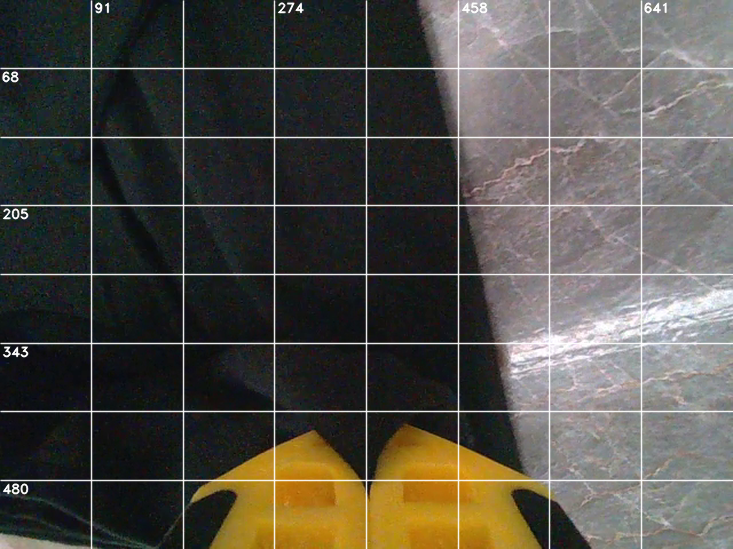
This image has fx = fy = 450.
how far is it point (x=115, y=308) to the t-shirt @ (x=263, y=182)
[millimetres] 95 mm
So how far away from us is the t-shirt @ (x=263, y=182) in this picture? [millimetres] 126 mm
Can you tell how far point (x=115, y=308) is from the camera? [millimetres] 175 mm
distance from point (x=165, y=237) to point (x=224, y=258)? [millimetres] 26 mm
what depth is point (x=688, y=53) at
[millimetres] 88 mm
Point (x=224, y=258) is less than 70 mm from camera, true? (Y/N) N
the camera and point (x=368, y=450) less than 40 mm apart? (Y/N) N
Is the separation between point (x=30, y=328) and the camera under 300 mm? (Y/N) Y
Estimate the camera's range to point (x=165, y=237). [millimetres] 150 mm
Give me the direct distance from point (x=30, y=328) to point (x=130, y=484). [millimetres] 89 mm
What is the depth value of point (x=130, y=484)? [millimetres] 136 mm
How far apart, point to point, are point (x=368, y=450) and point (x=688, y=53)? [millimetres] 98 mm
